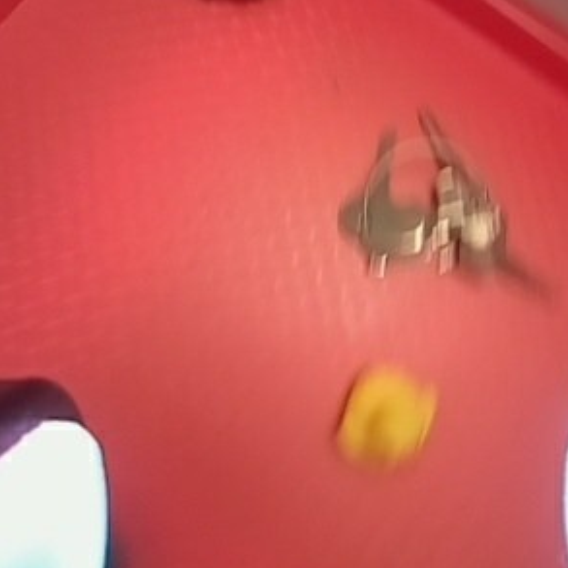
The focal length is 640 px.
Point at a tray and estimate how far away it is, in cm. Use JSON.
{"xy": [86, 187], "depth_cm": 25.7}
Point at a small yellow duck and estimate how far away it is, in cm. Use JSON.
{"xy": [390, 410], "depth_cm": 23.7}
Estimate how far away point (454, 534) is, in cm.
24.4
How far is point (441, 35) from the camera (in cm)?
29.1
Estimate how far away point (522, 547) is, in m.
0.247
